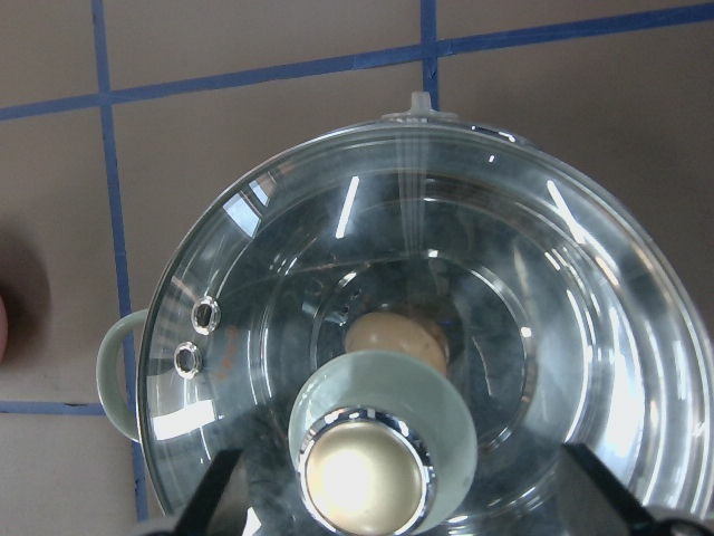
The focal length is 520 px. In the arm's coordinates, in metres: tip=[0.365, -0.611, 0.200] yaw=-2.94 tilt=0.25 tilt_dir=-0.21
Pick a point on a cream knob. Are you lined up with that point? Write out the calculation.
Cream knob: pixel (364, 479)
Where the gripper would land: (398, 458)
Gap right in the image ~ -0.009 m
Gap up in the image ~ -0.004 m
Image right, in the arm's axes = (cos(yaw), sin(yaw)) = (cos(-2.94), sin(-2.94)) = (-0.980, -0.200)
Image up, in the arm's axes = (-sin(yaw), cos(yaw)) = (0.200, -0.980)
Move = gap right * image right + gap up * image up = -0.009 * (-0.980, -0.200) + (-0.004) * (0.200, -0.980) = (0.008, 0.006) m
Target = tip + move = (0.365, -0.611) + (0.008, 0.006) = (0.373, -0.605) m
Length of the move = sqrt(0.008**2 + 0.006**2) = 0.010 m
Lined up (within 0.02 m)? 0.010 < 0.02, so yes
